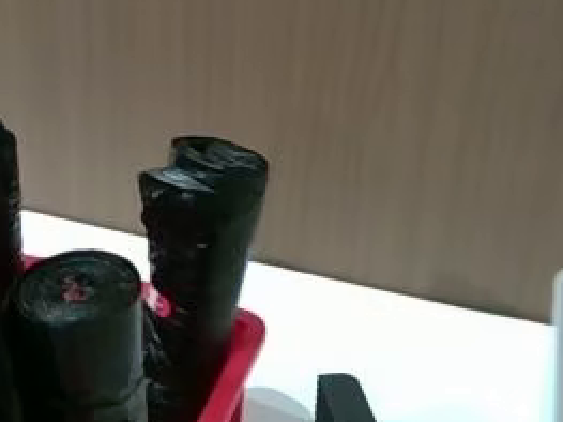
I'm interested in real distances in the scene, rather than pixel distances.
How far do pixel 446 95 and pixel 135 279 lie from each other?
30.2 centimetres

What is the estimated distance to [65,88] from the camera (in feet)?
1.94

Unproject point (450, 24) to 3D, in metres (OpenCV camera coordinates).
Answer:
(0.097, -0.109, 0.509)

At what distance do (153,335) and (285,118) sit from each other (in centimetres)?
21.3

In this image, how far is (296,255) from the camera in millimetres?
606

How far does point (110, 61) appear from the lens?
0.57m

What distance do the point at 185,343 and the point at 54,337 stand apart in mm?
138

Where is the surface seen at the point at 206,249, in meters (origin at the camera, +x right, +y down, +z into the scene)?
(-0.033, 0.017, 0.373)

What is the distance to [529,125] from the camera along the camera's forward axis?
1.725 feet

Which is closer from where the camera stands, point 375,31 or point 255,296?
point 375,31

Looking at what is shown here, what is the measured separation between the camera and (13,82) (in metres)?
0.60

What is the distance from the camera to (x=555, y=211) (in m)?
0.55

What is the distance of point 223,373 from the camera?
0.39 m

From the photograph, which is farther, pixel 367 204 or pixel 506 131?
pixel 367 204

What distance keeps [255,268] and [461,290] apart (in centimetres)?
13.6

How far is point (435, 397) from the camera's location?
0.51 meters

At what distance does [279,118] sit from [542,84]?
6.22 inches

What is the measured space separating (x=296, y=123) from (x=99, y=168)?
15.5cm

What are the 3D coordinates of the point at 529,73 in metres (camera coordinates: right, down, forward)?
(0.140, -0.080, 0.512)

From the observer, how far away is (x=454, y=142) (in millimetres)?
541
